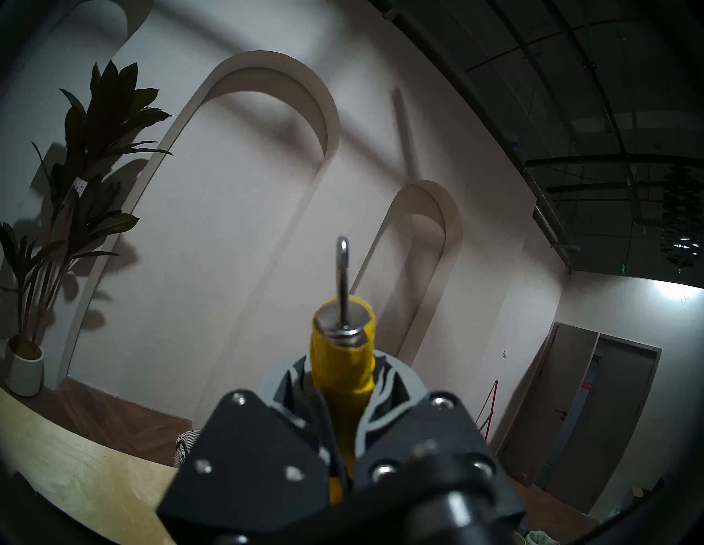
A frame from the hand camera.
Operator: depth of pixel (178, 253)
Robot: about 1.41 m
Operator: i need the depth for pixel (518, 394)
Robot: about 3.38 m
Operator: How far is pixel (395, 136) from me, looking through this camera?
Robot: about 1.76 m
Operator: what's the real distance pixel (395, 136) to pixel (447, 139)
Robot: about 0.52 m
